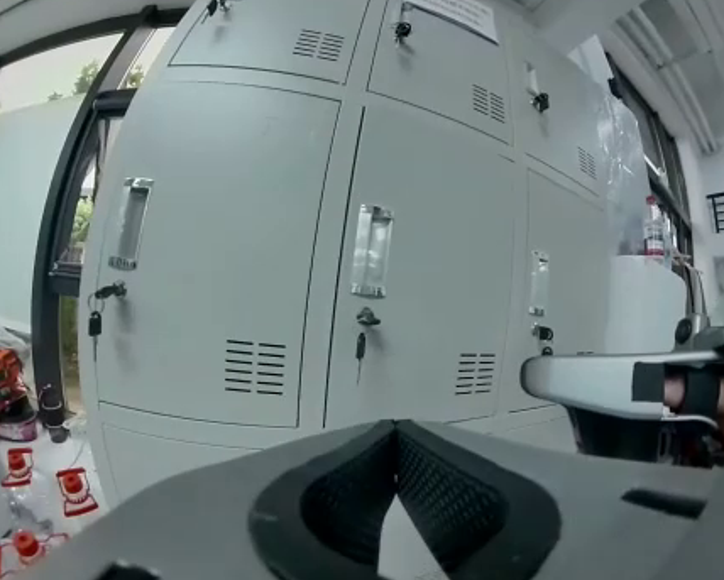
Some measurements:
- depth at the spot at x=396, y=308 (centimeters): 30.4
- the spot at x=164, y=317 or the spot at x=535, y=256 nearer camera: spot at x=164, y=317
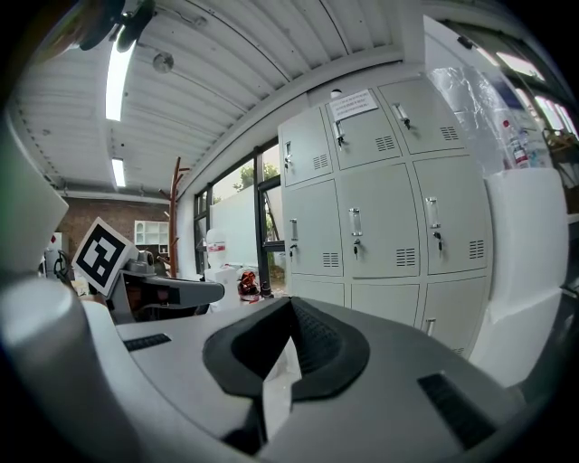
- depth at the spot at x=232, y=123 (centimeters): 162.8
